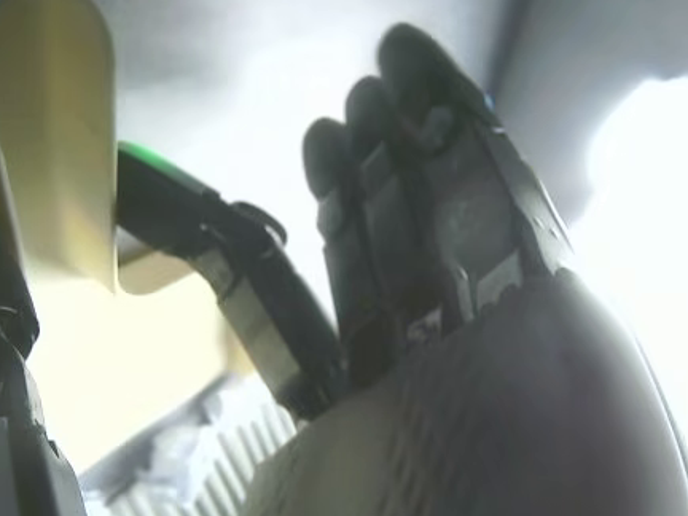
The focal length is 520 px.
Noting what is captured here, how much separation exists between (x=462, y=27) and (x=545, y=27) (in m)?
0.084

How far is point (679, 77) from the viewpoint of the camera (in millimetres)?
292

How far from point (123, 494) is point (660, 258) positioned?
362mm

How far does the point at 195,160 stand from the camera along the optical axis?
18.0 centimetres

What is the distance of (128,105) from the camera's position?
0.493 feet

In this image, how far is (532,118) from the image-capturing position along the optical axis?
1.220ft

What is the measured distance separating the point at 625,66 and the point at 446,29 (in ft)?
0.384

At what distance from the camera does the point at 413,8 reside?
0.243m

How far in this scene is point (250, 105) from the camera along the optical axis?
0.189m

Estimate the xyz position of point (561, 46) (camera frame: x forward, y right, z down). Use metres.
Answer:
(0.336, 0.138, -0.133)

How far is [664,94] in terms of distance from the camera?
30.1 cm

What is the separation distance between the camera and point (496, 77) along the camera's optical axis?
364mm

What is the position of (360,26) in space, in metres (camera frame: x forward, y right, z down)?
(0.219, 0.007, -0.094)

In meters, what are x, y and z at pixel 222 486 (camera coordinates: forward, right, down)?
(0.288, -0.068, 0.128)

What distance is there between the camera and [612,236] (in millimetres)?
374
